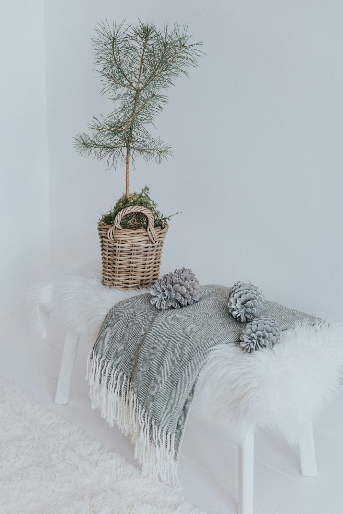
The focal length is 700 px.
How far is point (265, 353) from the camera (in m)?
1.631
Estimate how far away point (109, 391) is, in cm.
183.8
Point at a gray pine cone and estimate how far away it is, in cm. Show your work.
Location: (175, 290)
Endpoints: (150, 300), (198, 281)
Apparent size = √((198 − 150)² + (300 − 281)²) = 52 px
Physical size ≈ 13.9 cm
Distance = focal length × physical size ÷ apparent size = 700 × 13.9 ÷ 52 = 187.1 cm
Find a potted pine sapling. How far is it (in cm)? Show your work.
Location: (129, 139)
Endpoints: (125, 287), (139, 21)
Apparent size = √((139 − 125)² + (287 − 21)²) = 266 px
Physical size ≈ 78.0 cm
Distance = focal length × physical size ÷ apparent size = 700 × 78.0 ÷ 266 = 205.3 cm
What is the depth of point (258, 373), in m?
1.587
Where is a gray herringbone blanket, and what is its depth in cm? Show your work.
Location: (162, 368)
Endpoints: (118, 425), (225, 287)
Apparent size = √((225 − 118)² + (425 − 287)²) = 175 px
Physical size ≈ 44.0 cm
Distance = focal length × physical size ÷ apparent size = 700 × 44.0 ÷ 175 = 176.0 cm
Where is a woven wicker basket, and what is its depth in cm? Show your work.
Location: (131, 252)
Endpoints: (122, 288), (141, 206)
Apparent size = √((141 − 122)² + (288 − 206)²) = 84 px
Physical size ≈ 24.0 cm
Distance = focal length × physical size ÷ apparent size = 700 × 24.0 ÷ 84 = 200.0 cm
